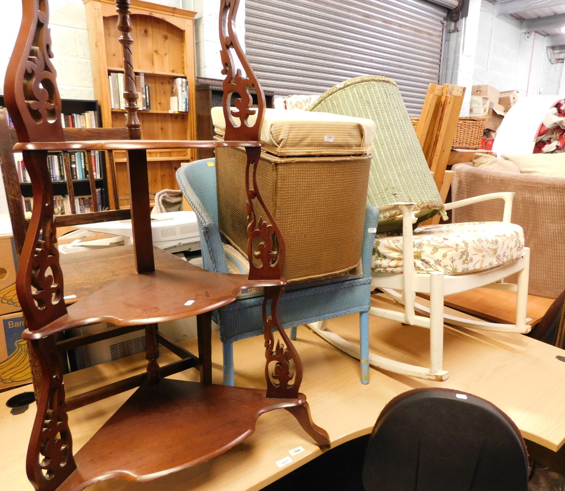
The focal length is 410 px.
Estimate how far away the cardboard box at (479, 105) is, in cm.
355.7
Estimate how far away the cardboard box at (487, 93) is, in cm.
432.8
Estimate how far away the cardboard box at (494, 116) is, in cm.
388.5
